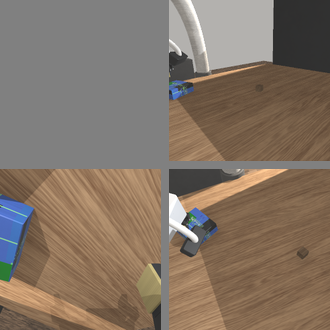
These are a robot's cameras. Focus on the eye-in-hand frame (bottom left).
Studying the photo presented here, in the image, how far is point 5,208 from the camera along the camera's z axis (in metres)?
0.12

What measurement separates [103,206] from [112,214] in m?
0.01

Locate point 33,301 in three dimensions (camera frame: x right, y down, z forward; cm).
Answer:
(-9.8, 10.7, 27.1)

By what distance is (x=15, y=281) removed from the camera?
0.23m

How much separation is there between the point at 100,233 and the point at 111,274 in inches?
3.17

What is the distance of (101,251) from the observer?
0.18 metres

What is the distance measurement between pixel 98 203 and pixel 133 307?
24.2 cm

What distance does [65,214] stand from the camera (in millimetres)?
148

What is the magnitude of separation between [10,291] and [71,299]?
117mm

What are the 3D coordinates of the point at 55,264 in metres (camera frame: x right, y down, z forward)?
(-0.038, 0.023, 0.200)

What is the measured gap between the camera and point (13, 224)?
0.12 metres

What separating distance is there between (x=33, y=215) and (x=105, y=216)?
82 mm

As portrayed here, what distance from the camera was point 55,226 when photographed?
158 mm

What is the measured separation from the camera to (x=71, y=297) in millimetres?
260

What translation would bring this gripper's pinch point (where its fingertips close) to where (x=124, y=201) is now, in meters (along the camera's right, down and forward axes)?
(0.053, -0.067, 0.045)

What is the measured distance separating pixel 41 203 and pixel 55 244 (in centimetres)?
5.5

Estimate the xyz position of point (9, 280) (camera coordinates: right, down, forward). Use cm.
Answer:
(-9.1, 3.9, 16.8)

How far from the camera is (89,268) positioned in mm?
206

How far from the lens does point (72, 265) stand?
20.2 centimetres
